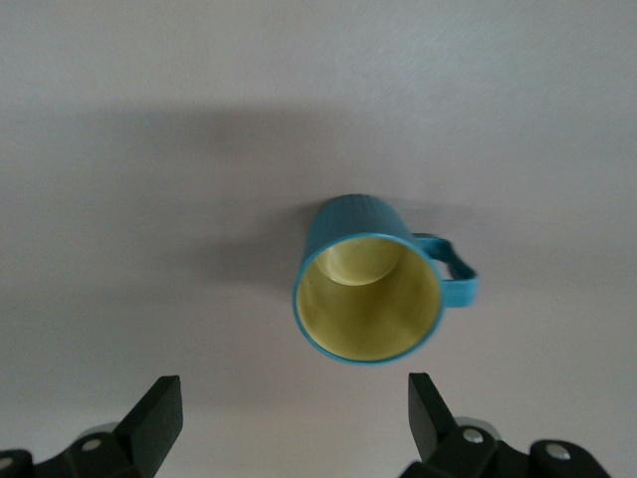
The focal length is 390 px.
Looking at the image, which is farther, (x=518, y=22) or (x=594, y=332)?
(x=594, y=332)

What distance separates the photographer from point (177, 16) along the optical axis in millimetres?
241

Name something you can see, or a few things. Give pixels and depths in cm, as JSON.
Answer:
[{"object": "cup", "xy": [374, 283], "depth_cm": 29.9}]

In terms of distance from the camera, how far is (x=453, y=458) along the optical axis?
0.095m

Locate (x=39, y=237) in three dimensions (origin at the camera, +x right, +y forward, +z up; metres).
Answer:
(-0.218, 0.295, 0.002)

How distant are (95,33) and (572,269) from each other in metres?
0.379

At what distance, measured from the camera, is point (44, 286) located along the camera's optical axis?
1.017 feet

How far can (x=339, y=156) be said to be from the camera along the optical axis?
27.0cm

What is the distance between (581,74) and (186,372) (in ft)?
1.235

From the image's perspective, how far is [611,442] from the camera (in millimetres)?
359

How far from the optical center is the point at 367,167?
0.273 meters

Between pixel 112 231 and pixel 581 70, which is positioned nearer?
pixel 581 70

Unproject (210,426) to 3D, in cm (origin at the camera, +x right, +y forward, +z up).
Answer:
(-10.4, 35.9, -17.5)

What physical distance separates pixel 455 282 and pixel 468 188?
3.52 inches

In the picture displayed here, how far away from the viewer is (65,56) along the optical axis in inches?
9.85

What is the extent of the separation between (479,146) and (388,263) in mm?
105

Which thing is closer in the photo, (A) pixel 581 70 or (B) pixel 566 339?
(A) pixel 581 70

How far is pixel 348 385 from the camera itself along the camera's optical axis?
13.37 inches
